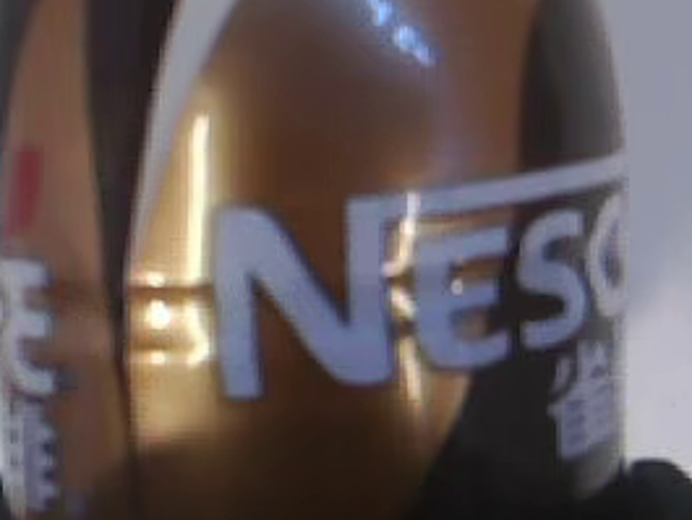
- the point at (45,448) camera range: 9 centimetres.
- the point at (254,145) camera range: 8 centimetres.
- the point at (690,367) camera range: 18 centimetres.
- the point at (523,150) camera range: 9 centimetres.
